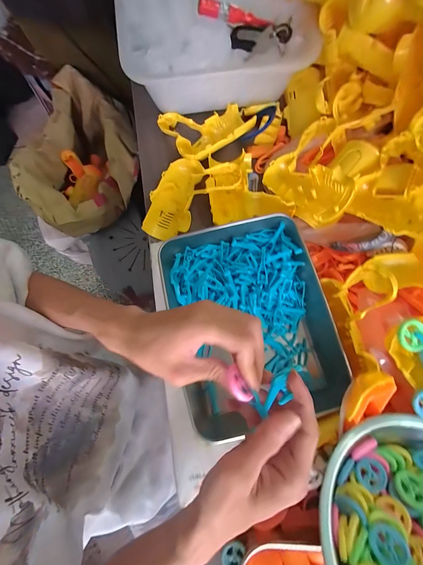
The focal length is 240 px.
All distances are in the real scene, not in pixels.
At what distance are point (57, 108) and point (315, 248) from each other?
0.822m

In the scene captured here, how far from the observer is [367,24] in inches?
11.54

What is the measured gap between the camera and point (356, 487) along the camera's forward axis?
0.800 ft

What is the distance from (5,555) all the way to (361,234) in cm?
47.6

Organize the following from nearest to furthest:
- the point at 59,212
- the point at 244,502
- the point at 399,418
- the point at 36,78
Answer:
the point at 244,502 → the point at 399,418 → the point at 59,212 → the point at 36,78

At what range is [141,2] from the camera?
0.356 metres

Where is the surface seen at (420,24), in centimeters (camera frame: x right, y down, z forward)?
(23.3, -28.8, 26.5)

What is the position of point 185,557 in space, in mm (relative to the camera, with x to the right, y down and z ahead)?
(-20, 213, 184)

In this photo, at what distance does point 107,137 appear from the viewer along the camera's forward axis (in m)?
0.647

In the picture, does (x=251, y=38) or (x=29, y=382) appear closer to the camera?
(x=29, y=382)

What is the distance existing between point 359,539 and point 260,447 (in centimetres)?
15.5

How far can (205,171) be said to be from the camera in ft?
1.188

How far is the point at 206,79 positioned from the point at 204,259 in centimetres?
25.9

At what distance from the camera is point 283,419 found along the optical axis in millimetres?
174

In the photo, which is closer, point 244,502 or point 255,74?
point 244,502

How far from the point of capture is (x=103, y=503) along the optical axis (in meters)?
0.346

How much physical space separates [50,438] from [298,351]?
333 mm

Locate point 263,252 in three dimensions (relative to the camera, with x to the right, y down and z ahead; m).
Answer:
(0.074, -0.042, 0.335)

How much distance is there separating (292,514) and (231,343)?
260mm

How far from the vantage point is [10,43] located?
2.273 ft

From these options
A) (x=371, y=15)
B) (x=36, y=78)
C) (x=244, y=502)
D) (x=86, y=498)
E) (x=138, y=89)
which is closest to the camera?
(x=244, y=502)

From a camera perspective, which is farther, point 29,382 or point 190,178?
point 190,178

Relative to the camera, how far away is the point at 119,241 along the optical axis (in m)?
0.688
